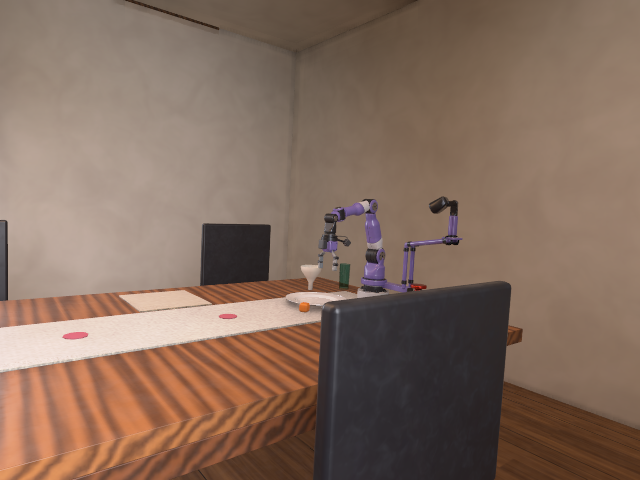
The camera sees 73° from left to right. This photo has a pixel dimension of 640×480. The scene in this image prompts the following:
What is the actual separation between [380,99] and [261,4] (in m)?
1.380

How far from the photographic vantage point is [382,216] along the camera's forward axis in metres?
4.065

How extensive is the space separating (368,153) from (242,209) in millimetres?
1587

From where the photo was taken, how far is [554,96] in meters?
2.849

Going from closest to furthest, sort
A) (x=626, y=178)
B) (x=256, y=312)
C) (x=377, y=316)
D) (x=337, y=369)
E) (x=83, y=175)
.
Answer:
(x=337, y=369), (x=377, y=316), (x=256, y=312), (x=626, y=178), (x=83, y=175)

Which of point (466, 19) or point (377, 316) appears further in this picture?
point (466, 19)

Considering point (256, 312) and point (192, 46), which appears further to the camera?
point (192, 46)

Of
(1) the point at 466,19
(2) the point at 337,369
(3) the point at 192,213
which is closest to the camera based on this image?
(2) the point at 337,369

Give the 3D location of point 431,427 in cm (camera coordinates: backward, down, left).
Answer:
(-70.5, 30.5, -18.1)

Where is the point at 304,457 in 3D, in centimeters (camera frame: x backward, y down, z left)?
(-205.5, 103.1, 7.3)

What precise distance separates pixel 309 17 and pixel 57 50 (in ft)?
7.360

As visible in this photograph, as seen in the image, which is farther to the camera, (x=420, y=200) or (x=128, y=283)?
(x=128, y=283)

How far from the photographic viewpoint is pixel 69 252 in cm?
386.6

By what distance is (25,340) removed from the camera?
1.194 metres

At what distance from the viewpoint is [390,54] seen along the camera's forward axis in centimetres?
397.3

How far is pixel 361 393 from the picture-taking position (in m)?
0.596

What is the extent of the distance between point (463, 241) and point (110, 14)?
144.26 inches

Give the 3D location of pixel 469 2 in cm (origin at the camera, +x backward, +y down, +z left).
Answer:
(-333.4, -182.6, -114.9)

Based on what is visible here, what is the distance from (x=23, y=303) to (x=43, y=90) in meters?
2.786

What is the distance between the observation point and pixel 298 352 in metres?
1.233

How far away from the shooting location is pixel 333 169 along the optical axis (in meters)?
4.618

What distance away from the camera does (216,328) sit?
4.589 ft

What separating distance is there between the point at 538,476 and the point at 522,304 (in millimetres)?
1276
